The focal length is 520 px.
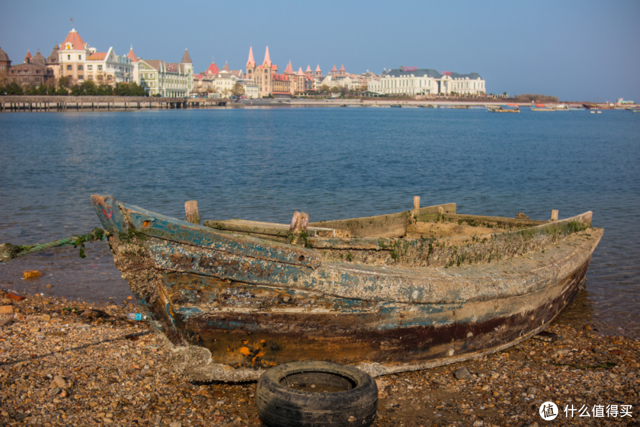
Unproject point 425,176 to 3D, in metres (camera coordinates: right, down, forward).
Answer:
(5.16, -1.82, 25.38)

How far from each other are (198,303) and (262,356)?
87 centimetres

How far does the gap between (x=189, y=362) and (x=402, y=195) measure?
604 inches

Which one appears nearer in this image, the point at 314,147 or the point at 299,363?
the point at 299,363

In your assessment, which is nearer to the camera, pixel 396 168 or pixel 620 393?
pixel 620 393

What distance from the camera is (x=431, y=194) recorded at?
66.5ft

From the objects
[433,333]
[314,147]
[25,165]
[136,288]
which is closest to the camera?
[136,288]

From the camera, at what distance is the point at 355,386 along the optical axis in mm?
4723

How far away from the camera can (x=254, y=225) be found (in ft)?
20.2

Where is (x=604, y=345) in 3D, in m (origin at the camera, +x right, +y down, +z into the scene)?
(3.77, 1.75, 6.87)

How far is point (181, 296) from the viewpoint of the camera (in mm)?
4762

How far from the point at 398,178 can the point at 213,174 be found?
8830mm

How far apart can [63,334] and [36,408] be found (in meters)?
1.84

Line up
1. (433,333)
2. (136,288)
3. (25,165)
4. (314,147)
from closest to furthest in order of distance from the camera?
(136,288)
(433,333)
(25,165)
(314,147)

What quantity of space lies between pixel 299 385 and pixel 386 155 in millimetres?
31372

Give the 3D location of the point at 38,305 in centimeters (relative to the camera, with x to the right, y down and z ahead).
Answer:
(-409, 134, 751)

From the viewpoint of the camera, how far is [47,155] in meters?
31.6

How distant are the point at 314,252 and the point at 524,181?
71.2ft

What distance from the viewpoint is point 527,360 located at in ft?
20.8

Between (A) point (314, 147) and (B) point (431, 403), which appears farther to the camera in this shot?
(A) point (314, 147)

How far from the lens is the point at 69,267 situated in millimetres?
9727

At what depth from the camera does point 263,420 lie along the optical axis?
448 cm

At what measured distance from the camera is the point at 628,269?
1042 centimetres
